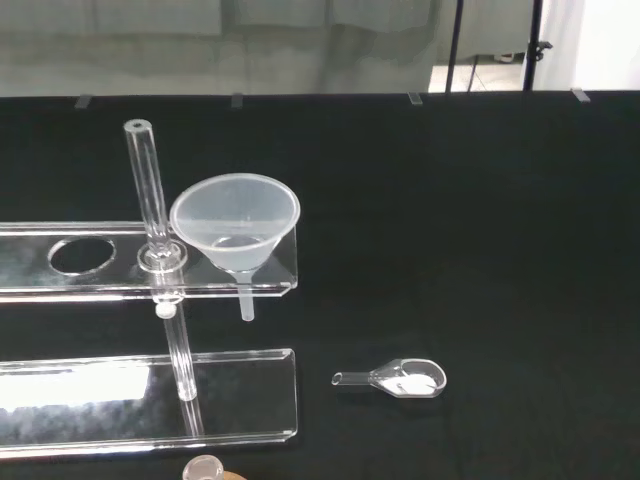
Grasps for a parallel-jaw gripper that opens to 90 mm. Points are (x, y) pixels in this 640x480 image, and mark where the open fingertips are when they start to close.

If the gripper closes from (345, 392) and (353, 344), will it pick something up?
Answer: No

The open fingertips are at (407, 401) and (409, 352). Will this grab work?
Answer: Yes

